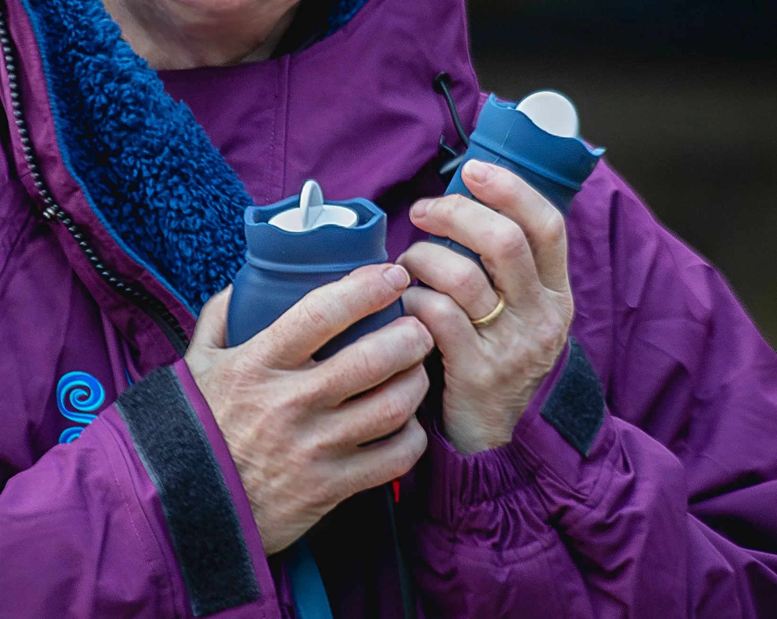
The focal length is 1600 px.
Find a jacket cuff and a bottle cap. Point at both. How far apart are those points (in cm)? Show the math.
Jacket cuff: at (197, 492), depth ≈ 71.6 cm
Bottle cap: at (314, 212), depth ≈ 70.6 cm
Offset in the image plane ≈ 13.6 cm
Depth offset = 71.6 - 70.6 = 1.0 cm
Distance = sqrt(offset in the image plane^2 + depth offset^2) = sqrt(13.6^2 + 1.0^2) = 13.6 cm
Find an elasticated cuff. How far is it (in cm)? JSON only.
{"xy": [529, 443], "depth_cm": 76.4}
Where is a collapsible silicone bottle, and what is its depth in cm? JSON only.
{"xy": [304, 261], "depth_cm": 70.0}
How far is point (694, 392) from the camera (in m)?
0.894
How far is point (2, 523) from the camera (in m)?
0.714
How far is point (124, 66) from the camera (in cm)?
79.2
